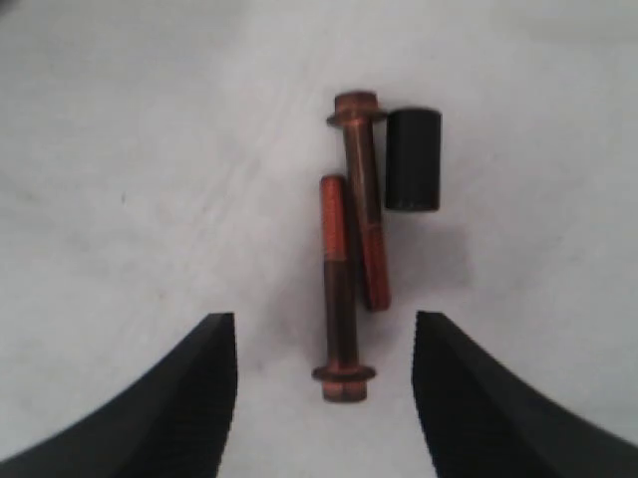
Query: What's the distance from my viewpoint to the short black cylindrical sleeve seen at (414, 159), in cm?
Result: 15.7 cm from the camera.
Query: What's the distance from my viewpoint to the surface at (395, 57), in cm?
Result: 17.4 cm from the camera.
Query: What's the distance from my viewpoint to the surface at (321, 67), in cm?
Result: 17.3 cm from the camera.
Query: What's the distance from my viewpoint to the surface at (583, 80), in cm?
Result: 17.7 cm from the camera.
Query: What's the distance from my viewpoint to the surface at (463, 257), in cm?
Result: 17.2 cm from the camera.
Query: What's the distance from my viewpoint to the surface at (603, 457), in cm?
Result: 6.2 cm from the camera.
